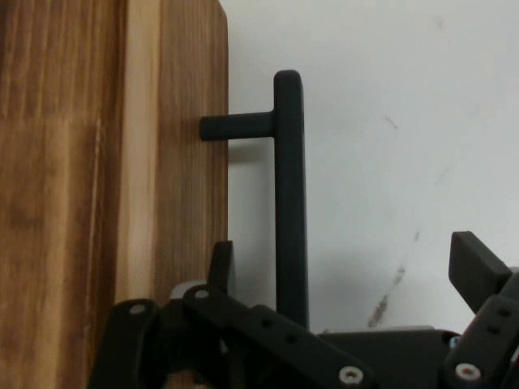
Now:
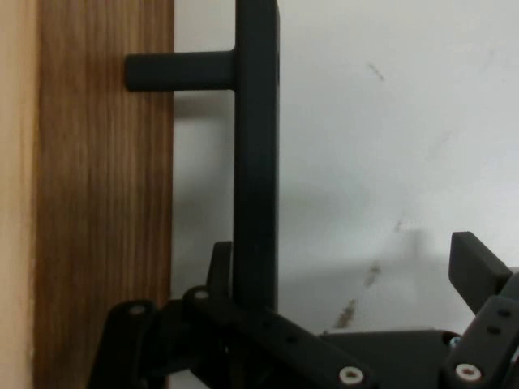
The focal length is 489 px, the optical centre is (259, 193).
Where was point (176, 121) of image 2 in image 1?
[229, 163]
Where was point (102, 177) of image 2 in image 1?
[188, 196]
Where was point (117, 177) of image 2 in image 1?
[196, 197]
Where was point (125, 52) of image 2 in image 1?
[200, 114]
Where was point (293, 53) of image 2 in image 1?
[315, 111]
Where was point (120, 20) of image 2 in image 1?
[198, 94]
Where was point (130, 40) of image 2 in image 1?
[203, 106]
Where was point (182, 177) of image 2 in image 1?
[235, 204]
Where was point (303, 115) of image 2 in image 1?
[324, 155]
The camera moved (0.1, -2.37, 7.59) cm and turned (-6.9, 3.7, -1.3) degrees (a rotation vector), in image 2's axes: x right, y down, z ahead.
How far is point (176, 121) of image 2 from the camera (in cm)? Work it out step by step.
In image 1: (229, 163)
Lens distortion: small
Without the rotation = (229, 163) rotated by (6.9, -3.7, 1.3) degrees = (198, 102)
Parallax in x = 198 - 176 = 22 px
Pixels from centre = 198 - 259 = -61 px
Depth = (focal length × move right - pixels from centre × move ahead) / parallax = (489 × 0.1 - (-61) × 7.59) / 22 = (48.9 - (-462.99)) / 22 = 511.89 / 22 = 23.3 cm
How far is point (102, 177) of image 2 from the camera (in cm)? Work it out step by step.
In image 1: (188, 196)
Lens distortion: small
Without the rotation = (188, 196) rotated by (6.9, -3.7, 1.3) degrees = (155, 135)
Parallax in x = 155 - 102 = 53 px
Pixels from centre = 155 - 259 = -104 px
Depth = (focal length × move right - pixels from centre × move ahead) / parallax = (489 × 0.1 - (-104) × 7.59) / 53 = (48.9 - (-789.36)) / 53 = 838.26 / 53 = 15.8 cm
